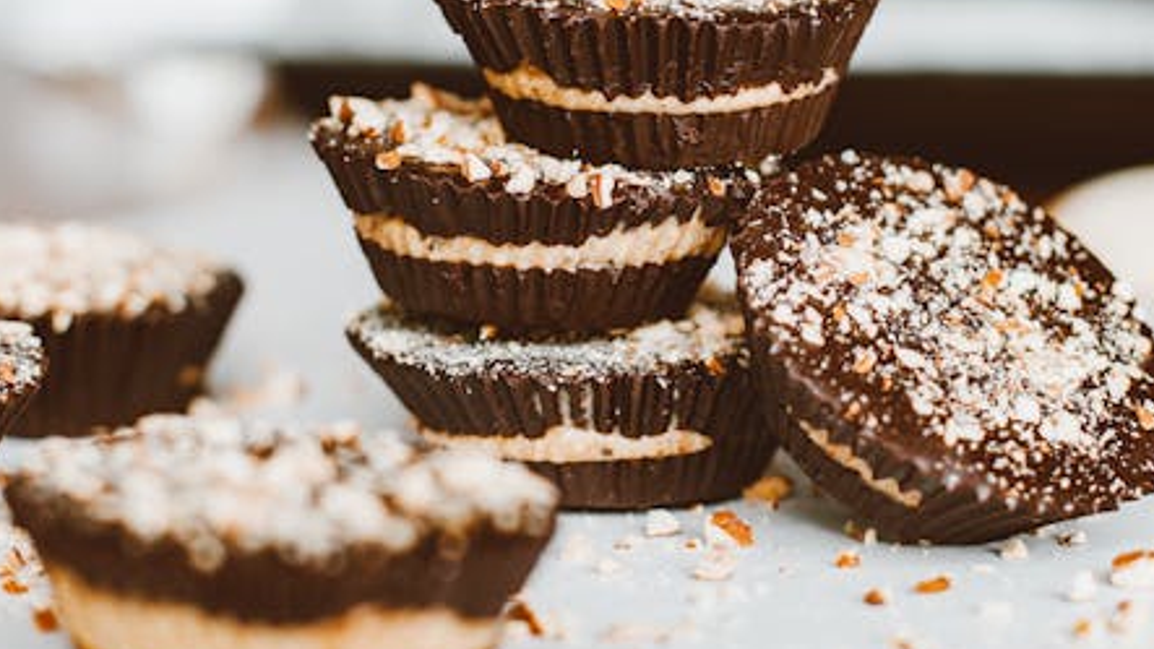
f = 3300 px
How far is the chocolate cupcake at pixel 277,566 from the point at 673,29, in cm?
9.0
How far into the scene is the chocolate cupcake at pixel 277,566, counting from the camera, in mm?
302
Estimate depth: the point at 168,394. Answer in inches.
16.2
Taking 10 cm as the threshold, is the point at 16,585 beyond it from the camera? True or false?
true
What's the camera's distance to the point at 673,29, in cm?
36.5
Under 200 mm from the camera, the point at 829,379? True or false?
false
